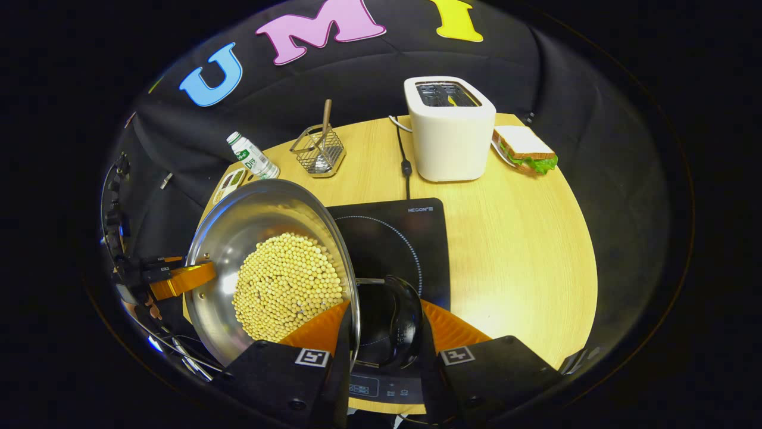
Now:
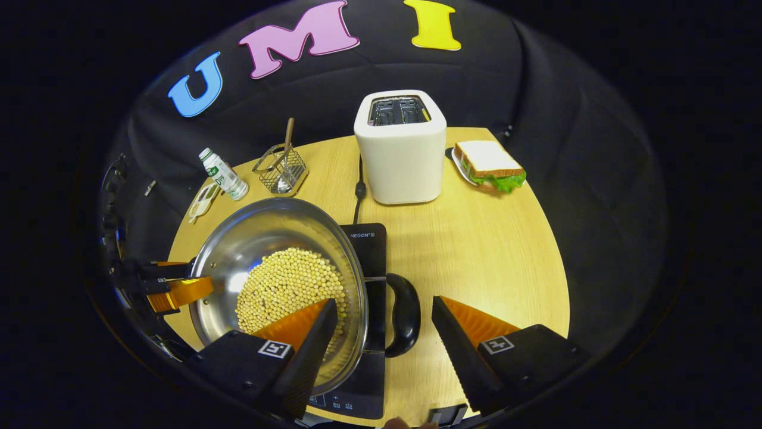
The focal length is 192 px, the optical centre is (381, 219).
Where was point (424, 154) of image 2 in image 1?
[473, 135]
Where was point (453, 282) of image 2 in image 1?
[501, 256]
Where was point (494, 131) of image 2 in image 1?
[520, 117]
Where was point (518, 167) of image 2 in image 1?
[550, 151]
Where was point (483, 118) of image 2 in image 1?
[506, 105]
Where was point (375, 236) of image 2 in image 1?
[434, 210]
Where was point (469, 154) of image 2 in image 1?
[506, 137]
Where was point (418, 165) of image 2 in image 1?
[469, 145]
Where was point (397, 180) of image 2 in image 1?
[446, 158]
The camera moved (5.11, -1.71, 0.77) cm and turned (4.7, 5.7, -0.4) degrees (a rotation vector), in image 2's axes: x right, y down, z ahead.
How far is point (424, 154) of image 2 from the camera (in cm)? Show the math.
Match in image 1: (473, 135)
Lens distortion: too large to triangulate
Depth ≈ 22.6 cm
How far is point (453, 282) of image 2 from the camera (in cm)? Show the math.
Match in image 1: (501, 256)
Lens distortion: too large to triangulate
Depth ≈ 23.8 cm
